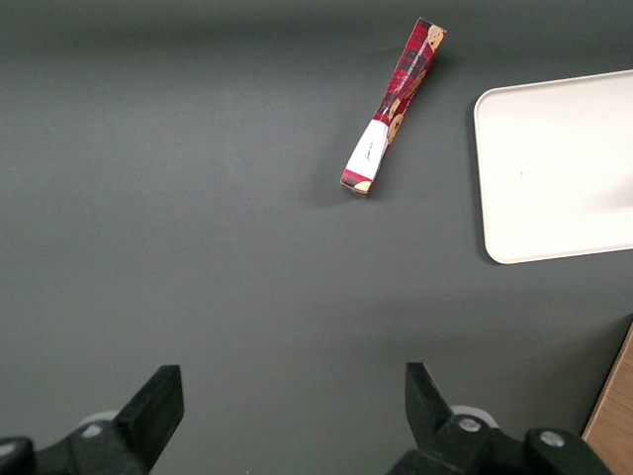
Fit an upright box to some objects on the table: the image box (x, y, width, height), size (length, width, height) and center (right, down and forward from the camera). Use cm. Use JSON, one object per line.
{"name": "red plaid cookie box", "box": [340, 18, 105, 177], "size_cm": [23.1, 4.4, 8.8], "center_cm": [10.0, -17.0, 54.0]}

